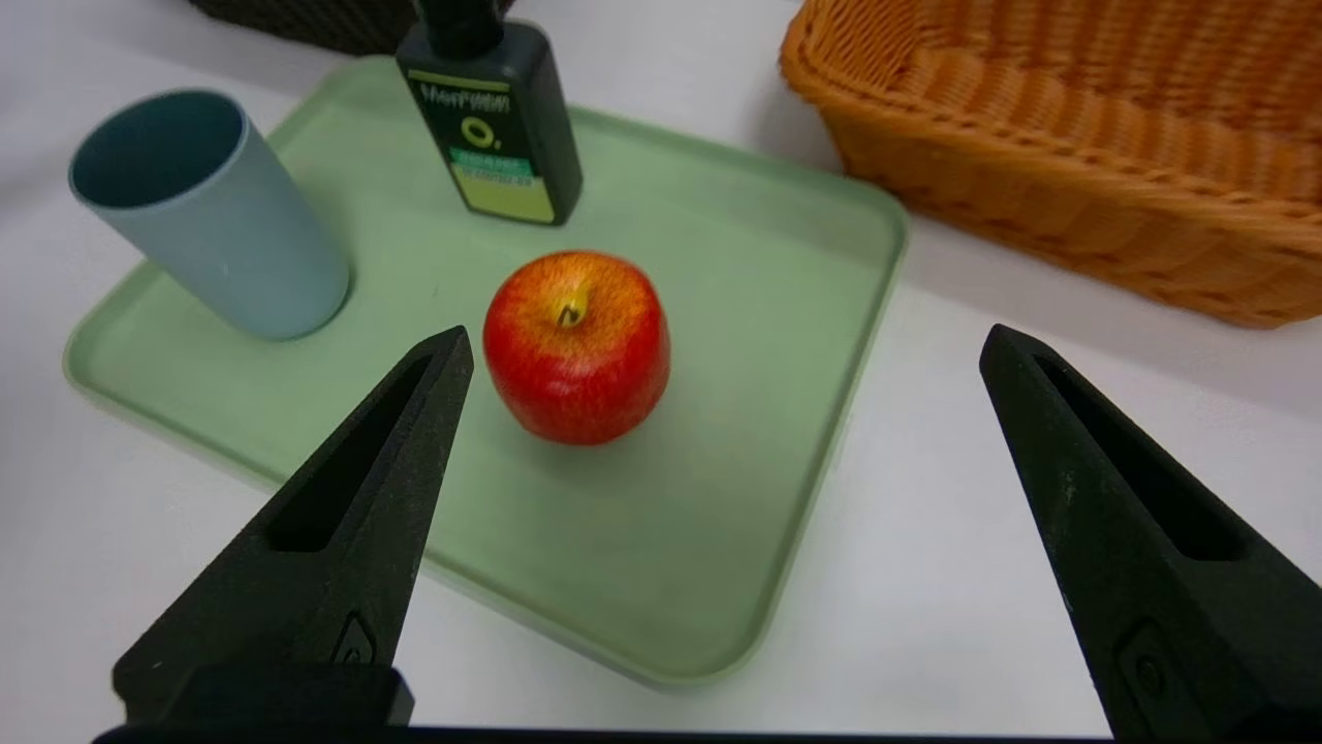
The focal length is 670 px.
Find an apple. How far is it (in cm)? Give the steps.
Location: (575, 334)
Opposite edges: (544, 256), (613, 439)
Size in pixels = √((613 - 544)² + (439 - 256)²) = 196 px
Physical size ≈ 7.9 cm
Distance from the camera = focal length × physical size / size in pixels = 670 × 7.9 / 196 = 27.0 cm
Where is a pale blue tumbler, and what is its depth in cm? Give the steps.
Location: (177, 172)
Opposite edges: (170, 274), (272, 151)
Size in pixels = √((272 - 170)² + (274 - 151)²) = 160 px
Physical size ≈ 6.7 cm
Distance from the camera = focal length × physical size / size in pixels = 670 × 6.7 / 160 = 28.1 cm
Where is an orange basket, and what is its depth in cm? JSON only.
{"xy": [1095, 127], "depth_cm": 37.1}
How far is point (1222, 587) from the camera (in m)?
0.068
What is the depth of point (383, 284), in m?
0.358
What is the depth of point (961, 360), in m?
0.315
